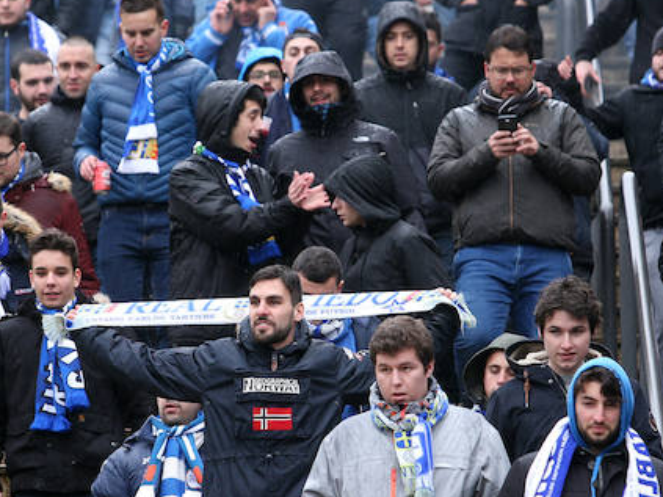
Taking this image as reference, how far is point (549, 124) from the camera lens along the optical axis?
21.3 m

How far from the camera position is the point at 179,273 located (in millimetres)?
20357

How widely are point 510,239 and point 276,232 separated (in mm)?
1458

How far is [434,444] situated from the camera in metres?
15.8

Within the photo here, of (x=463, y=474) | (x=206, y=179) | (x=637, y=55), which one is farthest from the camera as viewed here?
(x=637, y=55)

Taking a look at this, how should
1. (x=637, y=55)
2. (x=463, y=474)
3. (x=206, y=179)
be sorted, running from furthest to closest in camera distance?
(x=637, y=55), (x=206, y=179), (x=463, y=474)

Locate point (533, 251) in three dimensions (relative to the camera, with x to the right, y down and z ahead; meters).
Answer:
(1.00, 0.02, 20.79)

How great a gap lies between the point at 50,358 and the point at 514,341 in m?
2.06

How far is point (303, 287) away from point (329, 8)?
35.6 ft

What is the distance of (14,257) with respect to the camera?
66.7 ft

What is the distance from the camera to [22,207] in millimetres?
20920

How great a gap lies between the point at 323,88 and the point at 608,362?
630 centimetres

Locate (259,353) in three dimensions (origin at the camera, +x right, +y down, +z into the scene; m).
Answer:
(-0.28, 0.41, 16.62)

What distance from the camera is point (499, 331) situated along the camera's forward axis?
2050 centimetres

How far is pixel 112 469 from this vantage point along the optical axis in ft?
57.2

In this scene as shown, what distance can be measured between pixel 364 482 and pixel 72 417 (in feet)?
10.4

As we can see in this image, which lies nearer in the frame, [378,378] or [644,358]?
[378,378]

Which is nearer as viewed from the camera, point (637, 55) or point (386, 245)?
point (386, 245)

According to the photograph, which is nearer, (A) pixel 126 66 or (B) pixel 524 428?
(B) pixel 524 428

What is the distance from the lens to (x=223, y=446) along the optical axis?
54.0 feet

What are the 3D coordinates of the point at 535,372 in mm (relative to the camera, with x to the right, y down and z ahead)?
(844, 513, 17436)

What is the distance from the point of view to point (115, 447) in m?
18.6

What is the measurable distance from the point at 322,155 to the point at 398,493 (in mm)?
5867
